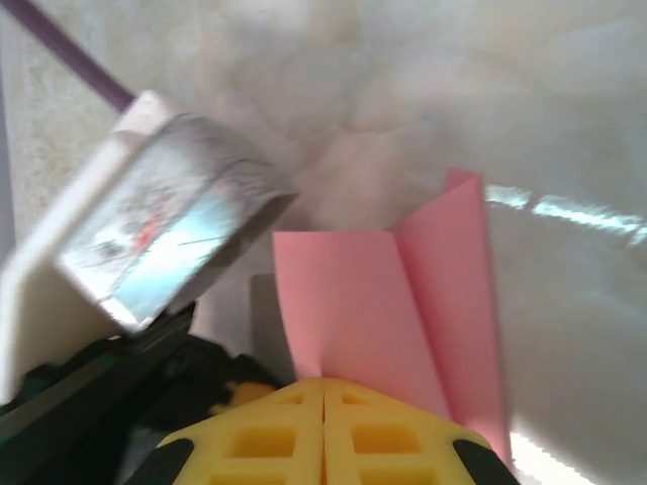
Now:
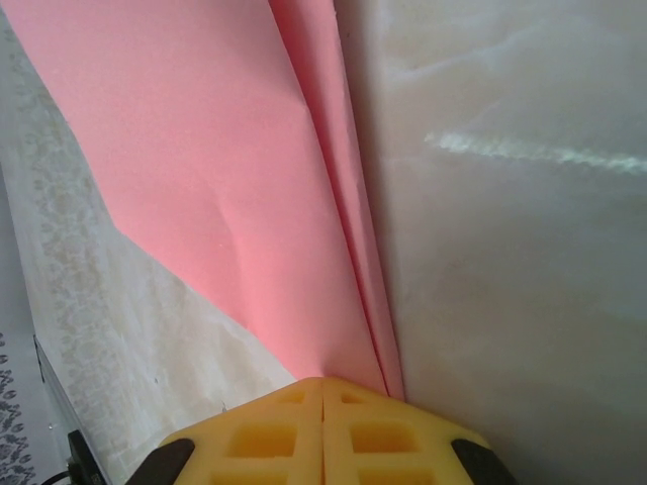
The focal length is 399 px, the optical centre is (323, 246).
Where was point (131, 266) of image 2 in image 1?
hidden
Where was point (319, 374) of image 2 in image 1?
moved
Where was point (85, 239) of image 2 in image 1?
hidden
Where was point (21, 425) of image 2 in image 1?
out of view
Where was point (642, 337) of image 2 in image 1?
out of view
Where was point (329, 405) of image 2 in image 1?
on the gripper
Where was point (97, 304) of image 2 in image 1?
hidden
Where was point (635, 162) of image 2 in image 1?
out of view
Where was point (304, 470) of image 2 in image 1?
on the gripper
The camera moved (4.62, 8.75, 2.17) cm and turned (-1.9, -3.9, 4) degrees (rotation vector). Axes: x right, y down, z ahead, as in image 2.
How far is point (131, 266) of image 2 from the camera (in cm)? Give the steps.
Same point in image 1: hidden, so can't triangulate
Depth ≈ 18.6 cm
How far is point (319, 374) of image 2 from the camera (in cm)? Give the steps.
Same point in image 1: it moved, so can't triangulate
Depth ≈ 9.1 cm
